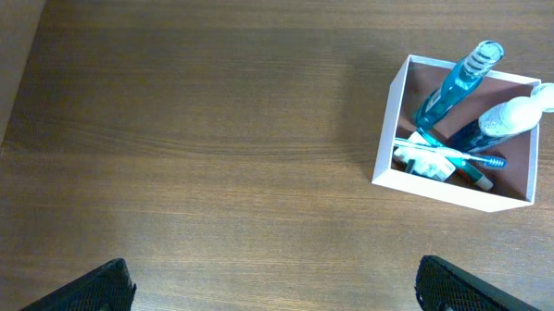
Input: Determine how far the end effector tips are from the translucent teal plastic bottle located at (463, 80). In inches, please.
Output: 16.5 in.
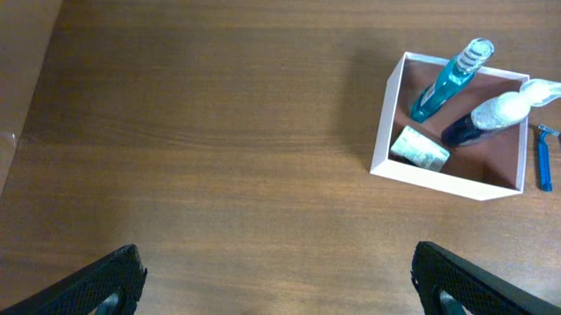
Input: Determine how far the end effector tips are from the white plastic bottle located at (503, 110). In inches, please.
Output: 17.4 in.
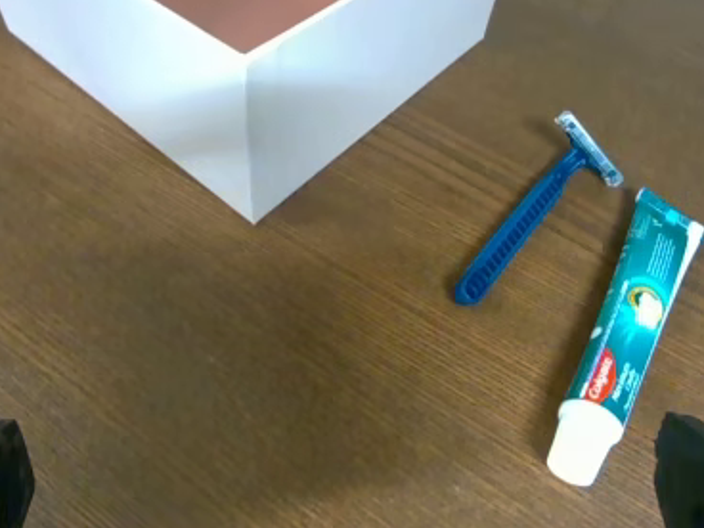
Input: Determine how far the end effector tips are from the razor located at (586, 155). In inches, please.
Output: 10.1 in.
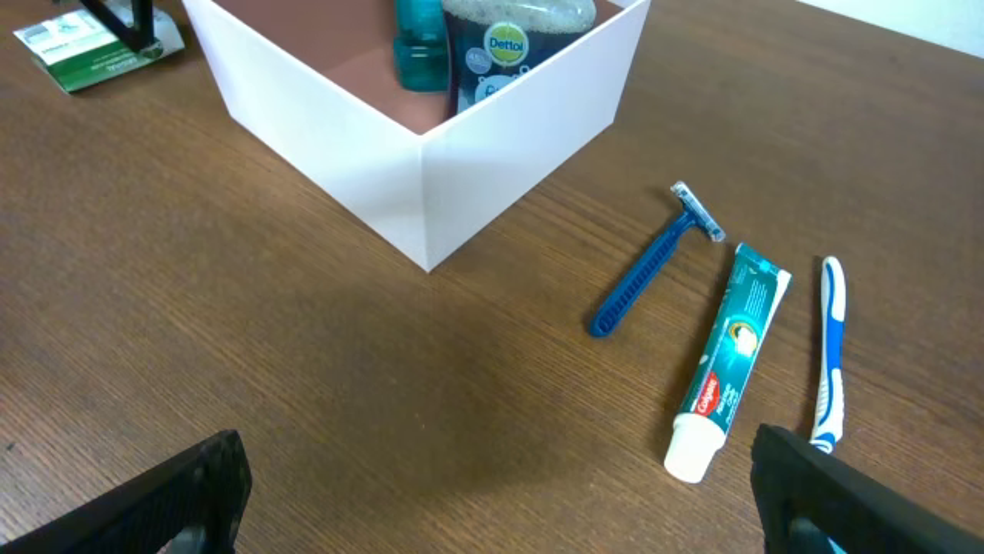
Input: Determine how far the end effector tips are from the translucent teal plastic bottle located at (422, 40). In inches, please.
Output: 12.7 in.
